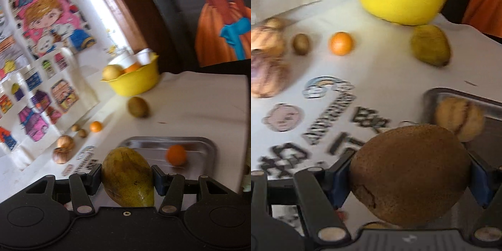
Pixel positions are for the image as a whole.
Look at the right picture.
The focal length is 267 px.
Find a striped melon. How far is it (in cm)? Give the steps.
Location: (460, 118)
Opposite edges: (438, 102), (481, 132)
Size in pixels = sqrt((481 - 438)^2 + (132 - 102)^2) = 52 px
Real size: about 5.2 cm
Distance from the camera = focal length * real size / size in pixels = 267 * 5.2 / 52 = 26.7 cm
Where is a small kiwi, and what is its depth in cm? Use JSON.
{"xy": [301, 43], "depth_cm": 31.3}
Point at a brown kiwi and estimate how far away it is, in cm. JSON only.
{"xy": [410, 171], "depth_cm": 11.2}
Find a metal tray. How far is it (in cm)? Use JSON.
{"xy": [499, 107], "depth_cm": 32.0}
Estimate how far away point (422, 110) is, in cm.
28.1
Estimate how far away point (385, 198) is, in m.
0.109
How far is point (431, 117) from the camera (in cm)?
27.4
